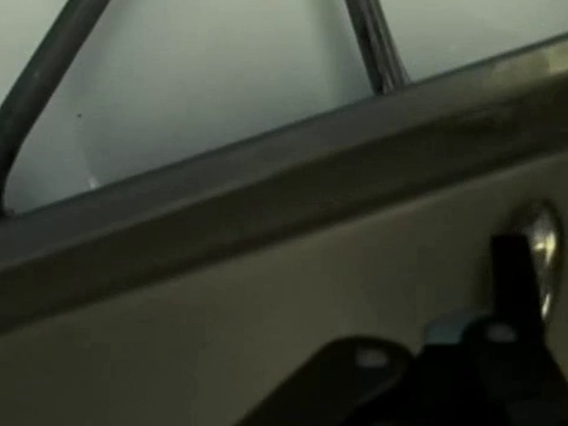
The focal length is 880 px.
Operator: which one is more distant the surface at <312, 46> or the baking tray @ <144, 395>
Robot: The surface at <312, 46>
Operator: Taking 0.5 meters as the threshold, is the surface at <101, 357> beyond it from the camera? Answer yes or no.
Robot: No
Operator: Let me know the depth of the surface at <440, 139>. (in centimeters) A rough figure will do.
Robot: 16 centimeters
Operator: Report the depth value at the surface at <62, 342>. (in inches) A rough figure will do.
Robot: 8 inches
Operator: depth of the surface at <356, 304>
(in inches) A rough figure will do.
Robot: 8 inches
